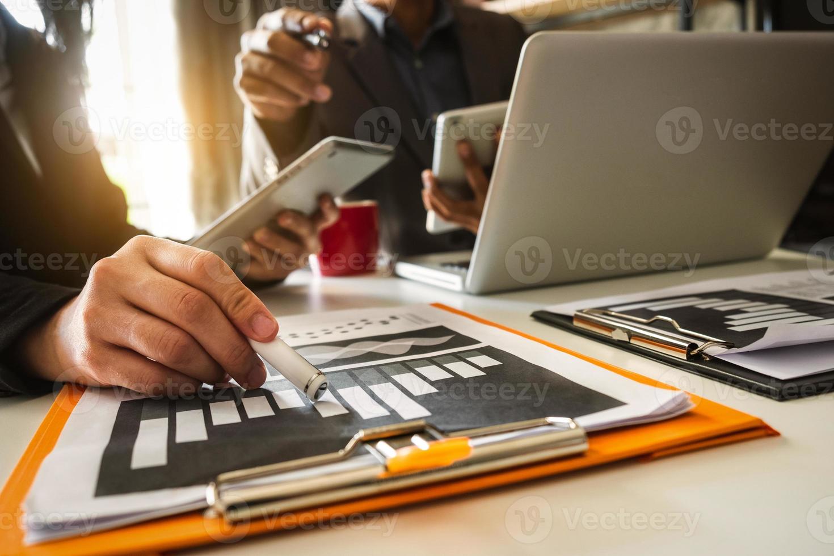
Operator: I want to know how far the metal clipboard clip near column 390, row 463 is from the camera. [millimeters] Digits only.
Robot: 267
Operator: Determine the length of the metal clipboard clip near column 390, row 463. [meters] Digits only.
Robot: 0.120
